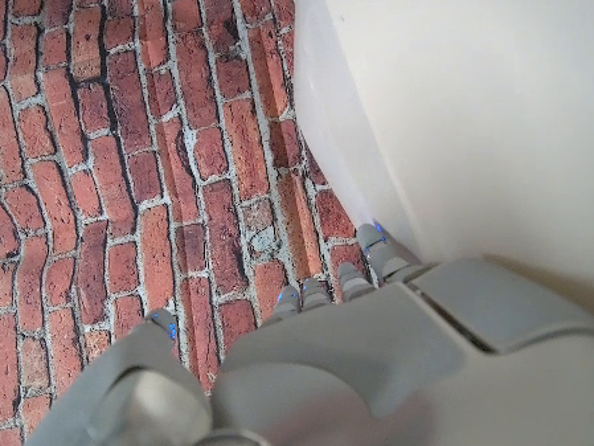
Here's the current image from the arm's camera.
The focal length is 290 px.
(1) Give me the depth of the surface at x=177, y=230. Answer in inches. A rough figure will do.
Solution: Maybe 21 inches.
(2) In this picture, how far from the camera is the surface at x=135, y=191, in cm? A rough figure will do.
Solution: Close to 56 centimeters.
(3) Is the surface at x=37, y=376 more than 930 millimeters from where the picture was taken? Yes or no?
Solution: no
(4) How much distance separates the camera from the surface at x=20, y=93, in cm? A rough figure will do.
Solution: I'd estimate 56 centimeters.
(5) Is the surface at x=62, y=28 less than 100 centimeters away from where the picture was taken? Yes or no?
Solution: yes
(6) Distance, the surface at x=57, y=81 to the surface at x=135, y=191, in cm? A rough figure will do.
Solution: The distance is about 26 centimeters.
